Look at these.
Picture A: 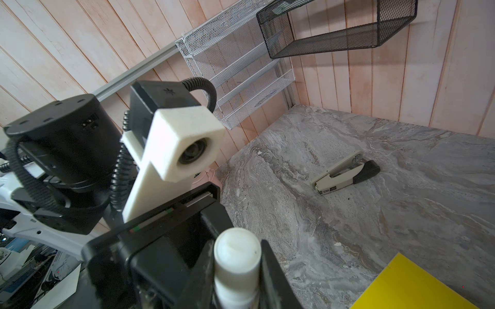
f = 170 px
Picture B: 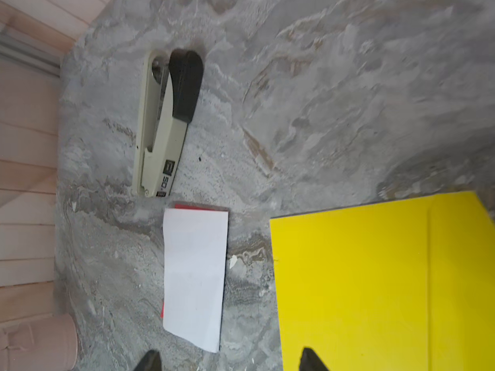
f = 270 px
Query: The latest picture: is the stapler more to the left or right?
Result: Left
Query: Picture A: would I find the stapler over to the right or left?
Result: Right
